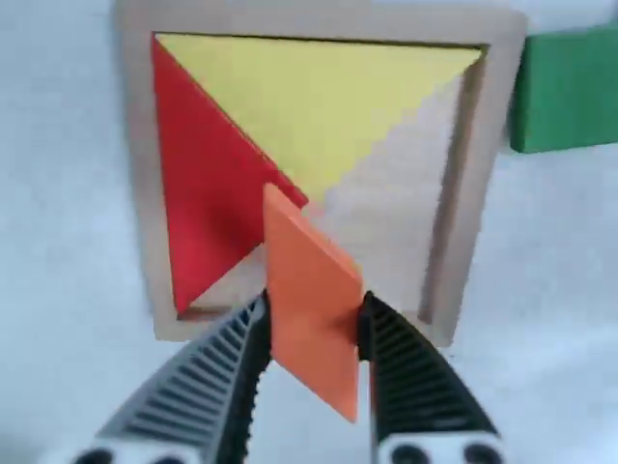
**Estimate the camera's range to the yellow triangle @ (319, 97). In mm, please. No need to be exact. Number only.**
133

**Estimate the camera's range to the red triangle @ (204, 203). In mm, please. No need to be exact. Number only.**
149

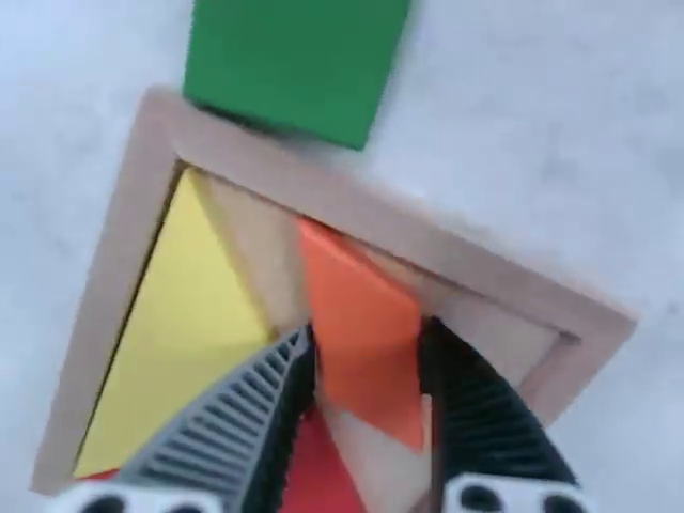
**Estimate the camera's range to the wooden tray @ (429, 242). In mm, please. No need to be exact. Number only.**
97

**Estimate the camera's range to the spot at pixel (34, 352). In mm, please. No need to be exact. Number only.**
115

